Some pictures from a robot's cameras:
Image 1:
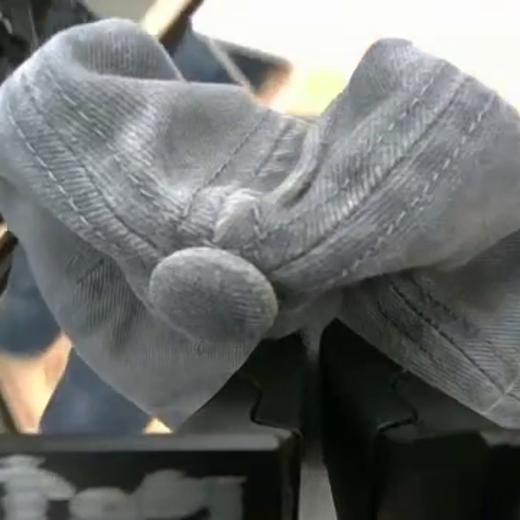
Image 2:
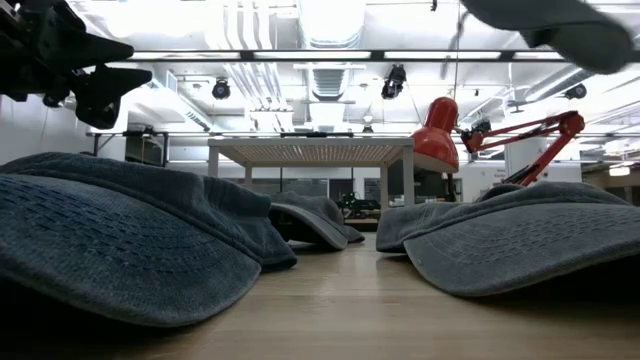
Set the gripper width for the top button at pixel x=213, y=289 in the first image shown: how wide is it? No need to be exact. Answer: ~2 centimetres
